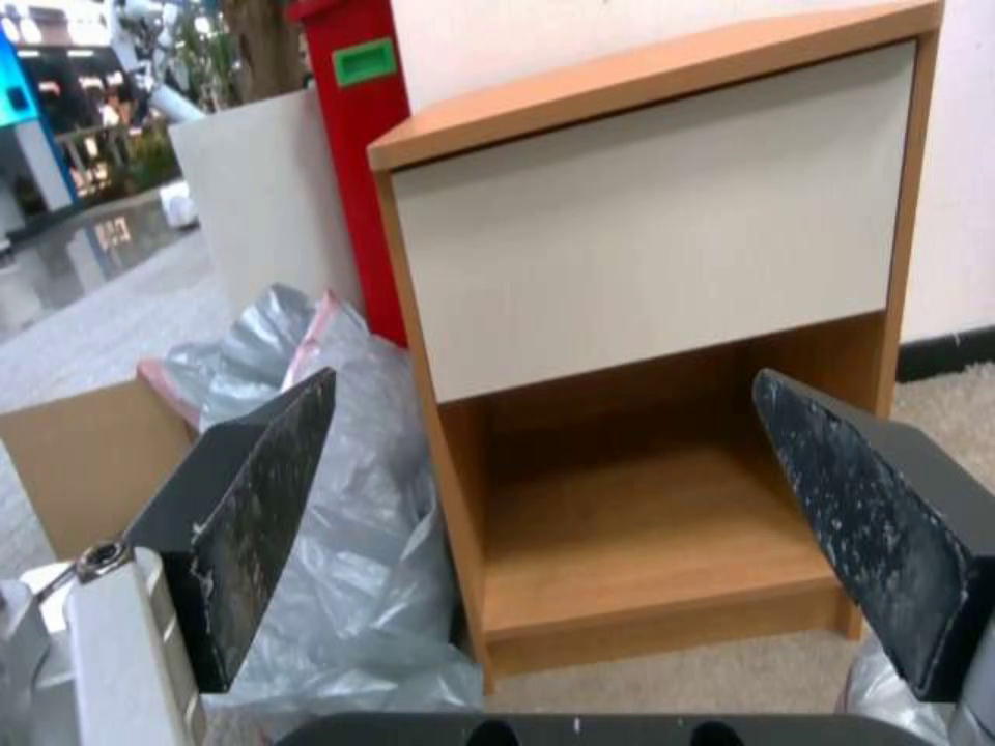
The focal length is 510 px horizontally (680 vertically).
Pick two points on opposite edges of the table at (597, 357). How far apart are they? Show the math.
Real size: about 38.5 cm
Edges: (420, 383), (901, 314)
Apparent size = sqrt((901 - 420)^2 + (383 - 314)^2) = 486 px
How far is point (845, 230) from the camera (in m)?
0.370
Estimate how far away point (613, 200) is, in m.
0.365
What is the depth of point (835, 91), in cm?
33.5
